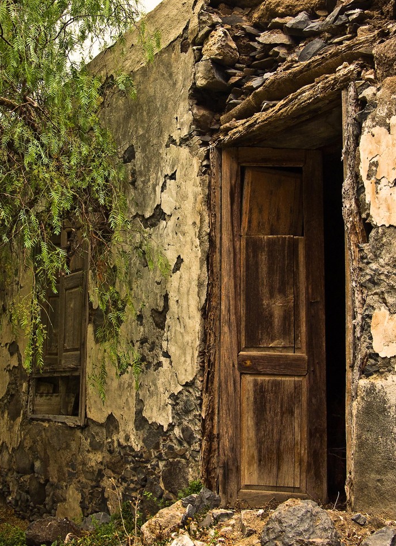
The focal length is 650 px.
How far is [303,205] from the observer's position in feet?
13.4

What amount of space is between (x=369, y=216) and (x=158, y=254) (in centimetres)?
167

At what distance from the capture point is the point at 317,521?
2.95m

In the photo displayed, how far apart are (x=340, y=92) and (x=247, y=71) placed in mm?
897

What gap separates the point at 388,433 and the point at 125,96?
3219 mm

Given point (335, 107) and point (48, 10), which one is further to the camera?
point (48, 10)

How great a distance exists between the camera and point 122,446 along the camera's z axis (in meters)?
4.49

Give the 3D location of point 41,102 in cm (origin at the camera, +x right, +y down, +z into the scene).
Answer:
(-104, -113, 431)

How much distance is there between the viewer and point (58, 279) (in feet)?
18.5

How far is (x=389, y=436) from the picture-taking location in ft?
9.46

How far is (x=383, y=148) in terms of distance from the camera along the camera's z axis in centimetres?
308

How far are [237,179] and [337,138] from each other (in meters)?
0.65

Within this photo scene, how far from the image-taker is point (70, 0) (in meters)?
4.20

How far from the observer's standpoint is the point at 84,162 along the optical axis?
14.4ft

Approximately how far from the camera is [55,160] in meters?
4.17

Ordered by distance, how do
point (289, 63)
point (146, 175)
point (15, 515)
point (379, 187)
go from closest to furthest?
point (379, 187)
point (289, 63)
point (146, 175)
point (15, 515)

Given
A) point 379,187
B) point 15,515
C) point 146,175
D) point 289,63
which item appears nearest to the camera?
point 379,187

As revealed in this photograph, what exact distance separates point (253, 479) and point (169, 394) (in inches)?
29.3

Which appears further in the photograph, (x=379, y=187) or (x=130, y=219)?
(x=130, y=219)

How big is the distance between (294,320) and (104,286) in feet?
5.23

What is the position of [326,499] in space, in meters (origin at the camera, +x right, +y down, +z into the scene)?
(0.76, 1.33, 3.83)

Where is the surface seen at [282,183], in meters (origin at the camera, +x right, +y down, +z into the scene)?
(0.54, -0.57, 4.10)

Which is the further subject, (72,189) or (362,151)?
(72,189)
